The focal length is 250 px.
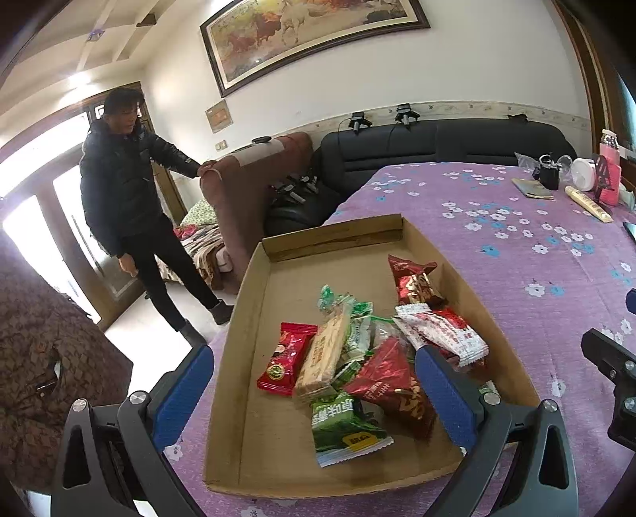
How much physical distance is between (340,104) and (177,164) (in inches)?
48.41

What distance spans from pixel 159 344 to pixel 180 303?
0.423 m

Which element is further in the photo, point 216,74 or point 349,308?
point 216,74

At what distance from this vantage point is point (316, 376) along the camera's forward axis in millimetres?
153

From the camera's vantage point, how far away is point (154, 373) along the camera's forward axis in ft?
4.152

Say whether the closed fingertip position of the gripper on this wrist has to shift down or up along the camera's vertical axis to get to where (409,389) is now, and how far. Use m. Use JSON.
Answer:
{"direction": "down", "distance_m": 0.031}

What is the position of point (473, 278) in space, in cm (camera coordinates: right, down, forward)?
(17.8, 0.4, 23.3)

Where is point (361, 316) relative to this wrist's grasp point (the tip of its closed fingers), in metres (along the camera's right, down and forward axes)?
(0.039, -0.001, 0.064)

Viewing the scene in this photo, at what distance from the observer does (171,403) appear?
0.065 m

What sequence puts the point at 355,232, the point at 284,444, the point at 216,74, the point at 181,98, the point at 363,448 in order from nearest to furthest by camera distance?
1. the point at 363,448
2. the point at 284,444
3. the point at 355,232
4. the point at 216,74
5. the point at 181,98

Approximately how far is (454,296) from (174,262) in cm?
132.4

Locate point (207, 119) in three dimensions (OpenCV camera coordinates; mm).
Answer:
(-1121, -1627, 2001)

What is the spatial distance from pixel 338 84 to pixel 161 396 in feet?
6.493

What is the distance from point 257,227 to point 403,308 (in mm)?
1282

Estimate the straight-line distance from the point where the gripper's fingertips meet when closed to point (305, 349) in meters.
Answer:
0.074

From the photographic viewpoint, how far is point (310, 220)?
51.72 inches

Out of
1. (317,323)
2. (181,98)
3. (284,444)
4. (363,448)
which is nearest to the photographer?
(363,448)

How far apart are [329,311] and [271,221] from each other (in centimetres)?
122.6

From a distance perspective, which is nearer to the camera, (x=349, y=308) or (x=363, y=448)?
(x=363, y=448)

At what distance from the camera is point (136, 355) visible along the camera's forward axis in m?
1.457

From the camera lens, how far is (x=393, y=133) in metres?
1.287

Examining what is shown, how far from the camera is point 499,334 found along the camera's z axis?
5.30 inches

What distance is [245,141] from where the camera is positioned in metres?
2.026

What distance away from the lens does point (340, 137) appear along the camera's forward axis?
1.480 m

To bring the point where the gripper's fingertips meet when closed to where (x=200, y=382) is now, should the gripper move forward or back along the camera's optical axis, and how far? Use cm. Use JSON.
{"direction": "back", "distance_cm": 4.1}

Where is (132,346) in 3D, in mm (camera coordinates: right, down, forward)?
(-1523, 603, 1560)

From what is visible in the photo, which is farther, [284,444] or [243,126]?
[243,126]
